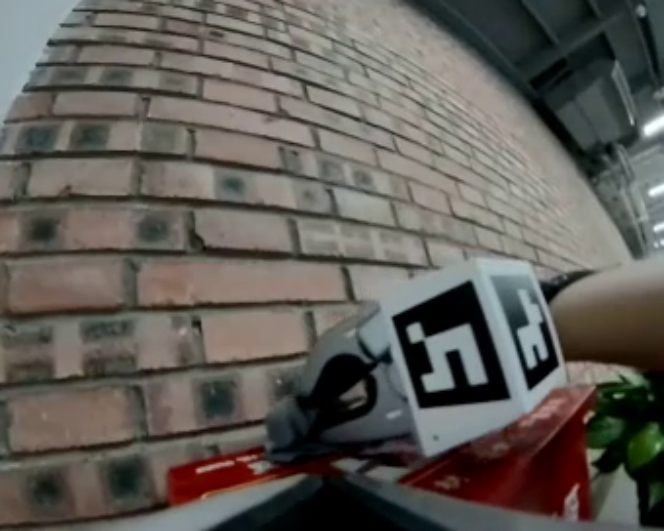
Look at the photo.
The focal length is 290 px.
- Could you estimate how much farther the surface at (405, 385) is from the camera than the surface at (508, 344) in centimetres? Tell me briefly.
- About 3.9 centimeters further away.
